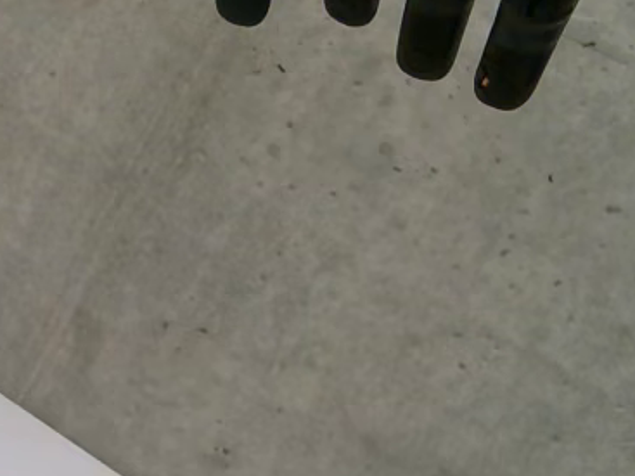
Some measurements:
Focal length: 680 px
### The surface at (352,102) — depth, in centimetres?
about 65.5 centimetres

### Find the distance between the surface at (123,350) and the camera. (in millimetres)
about 659 millimetres

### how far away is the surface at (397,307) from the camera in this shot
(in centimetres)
about 64.0 centimetres

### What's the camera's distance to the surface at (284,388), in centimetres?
about 64.4 centimetres

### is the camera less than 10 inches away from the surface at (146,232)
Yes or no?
no

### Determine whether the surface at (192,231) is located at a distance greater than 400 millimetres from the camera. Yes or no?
yes

